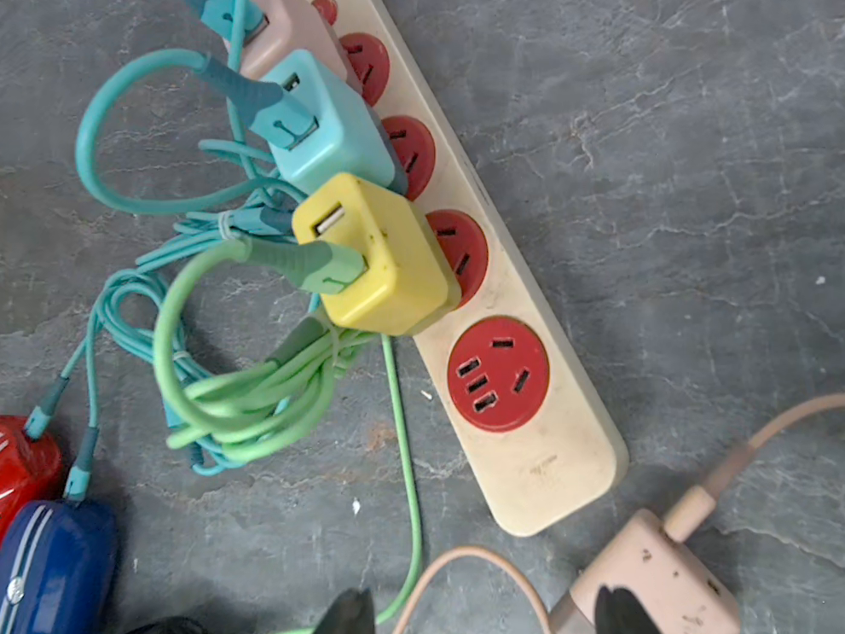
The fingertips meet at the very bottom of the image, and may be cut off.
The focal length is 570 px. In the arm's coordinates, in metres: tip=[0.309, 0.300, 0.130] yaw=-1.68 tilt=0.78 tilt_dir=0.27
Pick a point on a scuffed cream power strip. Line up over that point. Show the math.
Scuffed cream power strip: at (546, 465)
Where the gripper would land: (601, 527)
Gap right in the image: about -0.012 m
Gap up in the image: about 0.021 m
Image right, in the arm's axes = (cos(yaw), sin(yaw)) = (cos(-1.68), sin(-1.68)) = (-0.109, -0.994)
Image up, in the arm's axes = (-sin(yaw), cos(yaw)) = (0.994, -0.109)
Move = gap right * image right + gap up * image up = -0.012 * (-0.109, -0.994) + 0.021 * (0.994, -0.109) = (0.022, 0.010) m
New position = tip + move = (0.309, 0.300) + (0.022, 0.010) = (0.331, 0.310) m
Length of the move = sqrt(0.022^2 + 0.010^2) = 0.024 m
Lined up before moving (within 0.02 m)? 0.024 >= 0.02, so no
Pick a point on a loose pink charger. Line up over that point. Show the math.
Loose pink charger: at (666, 578)
Where the gripper would land: (601, 527)
Gap right in the image: about 0.022 m
Gap up in the image: about -0.009 m
Image right, in the arm's axes = (cos(yaw), sin(yaw)) = (cos(-1.68), sin(-1.68)) = (-0.109, -0.994)
Image up, in the arm's axes = (-sin(yaw), cos(yaw)) = (0.994, -0.109)
Move = gap right * image right + gap up * image up = 0.022 * (-0.109, -0.994) + (-0.009) * (0.994, -0.109) = (-0.011, -0.021) m
New position = tip + move = (0.309, 0.300) + (-0.011, -0.021) = (0.298, 0.279) m
Length of the move = sqrt((-0.011)^2 + (-0.021)^2) = 0.024 m
Lined up before moving (within 0.02 m)? 0.024 >= 0.02, so no
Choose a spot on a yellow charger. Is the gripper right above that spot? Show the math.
Yellow charger: at (384, 264)
Where the gripper would land: (601, 527)
Gap right in the image: about -0.045 m
Gap up in the image: about 0.072 m
Image right, in the arm's axes = (cos(yaw), sin(yaw)) = (cos(-1.68), sin(-1.68)) = (-0.109, -0.994)
Image up, in the arm's axes = (-sin(yaw), cos(yaw)) = (0.994, -0.109)
Move = gap right * image right + gap up * image up = -0.045 * (-0.109, -0.994) + 0.072 * (0.994, -0.109) = (0.076, 0.037) m
New position = tip + move = (0.309, 0.300) + (0.076, 0.037) = (0.385, 0.337) m
Length of the move = sqrt(0.076^2 + 0.037^2) = 0.085 m
Lined up (within 0.02 m)? 0.085 >= 0.02, so no
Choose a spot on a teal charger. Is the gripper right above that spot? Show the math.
Teal charger: at (333, 136)
Where the gripper would land: (601, 527)
Gap right in the image: about -0.064 m
Gap up in the image: about 0.112 m
Image right, in the arm's axes = (cos(yaw), sin(yaw)) = (cos(-1.68), sin(-1.68)) = (-0.109, -0.994)
Image up, in the arm's axes = (-sin(yaw), cos(yaw)) = (0.994, -0.109)
Move = gap right * image right + gap up * image up = -0.064 * (-0.109, -0.994) + 0.112 * (0.994, -0.109) = (0.118, 0.051) m
New position = tip + move = (0.309, 0.300) + (0.118, 0.051) = (0.427, 0.351) m
Length of the move = sqrt(0.118^2 + 0.051^2) = 0.129 m
Lined up (within 0.02 m)? 0.129 >= 0.02, so no
